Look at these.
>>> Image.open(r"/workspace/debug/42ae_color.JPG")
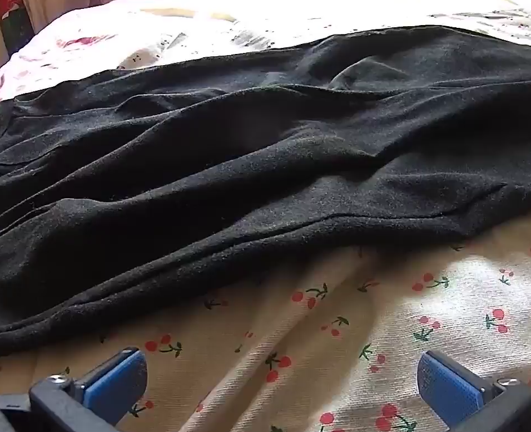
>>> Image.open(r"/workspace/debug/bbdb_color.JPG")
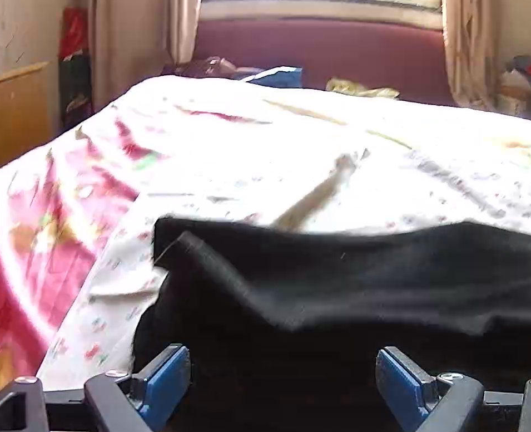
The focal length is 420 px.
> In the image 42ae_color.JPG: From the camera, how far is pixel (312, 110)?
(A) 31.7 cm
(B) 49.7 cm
A
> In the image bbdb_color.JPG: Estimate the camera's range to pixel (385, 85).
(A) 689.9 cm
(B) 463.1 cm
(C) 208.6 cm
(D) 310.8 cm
C
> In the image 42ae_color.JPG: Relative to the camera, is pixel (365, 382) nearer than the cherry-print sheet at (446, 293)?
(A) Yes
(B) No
A
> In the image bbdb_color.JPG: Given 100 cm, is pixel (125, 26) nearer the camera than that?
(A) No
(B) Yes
A
